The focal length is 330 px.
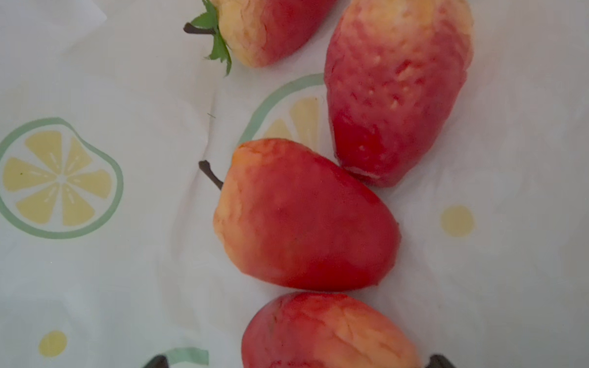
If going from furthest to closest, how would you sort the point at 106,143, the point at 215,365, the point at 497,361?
the point at 106,143
the point at 215,365
the point at 497,361

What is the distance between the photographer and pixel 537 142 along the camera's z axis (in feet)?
0.43

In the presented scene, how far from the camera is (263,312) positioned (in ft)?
0.39

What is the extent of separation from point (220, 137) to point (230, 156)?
1.4 centimetres

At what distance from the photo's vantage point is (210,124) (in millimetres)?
191

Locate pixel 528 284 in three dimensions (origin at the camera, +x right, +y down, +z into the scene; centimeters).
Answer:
(8.3, 3.4, 11.8)

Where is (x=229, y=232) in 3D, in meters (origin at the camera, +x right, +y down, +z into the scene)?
(-0.025, 0.017, 0.125)

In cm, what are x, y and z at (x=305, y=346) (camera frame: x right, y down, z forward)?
(0.3, 4.7, 10.1)

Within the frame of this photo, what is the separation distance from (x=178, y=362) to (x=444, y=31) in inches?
6.80

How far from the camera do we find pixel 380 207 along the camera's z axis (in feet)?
0.43

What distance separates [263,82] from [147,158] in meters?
0.08

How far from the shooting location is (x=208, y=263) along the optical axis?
0.542ft

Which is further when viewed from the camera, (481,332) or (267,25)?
(267,25)

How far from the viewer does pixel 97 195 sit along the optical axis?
0.652 ft

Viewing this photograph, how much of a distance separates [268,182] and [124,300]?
11.5cm

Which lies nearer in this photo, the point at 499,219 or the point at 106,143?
the point at 499,219

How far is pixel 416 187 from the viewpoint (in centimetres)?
14.1

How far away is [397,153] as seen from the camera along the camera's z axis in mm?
129

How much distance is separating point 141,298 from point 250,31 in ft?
0.46

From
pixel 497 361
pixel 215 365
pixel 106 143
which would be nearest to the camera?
pixel 497 361

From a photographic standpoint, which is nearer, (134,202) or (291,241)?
(291,241)

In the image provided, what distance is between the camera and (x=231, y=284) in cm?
15.7

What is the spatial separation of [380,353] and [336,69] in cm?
9.7
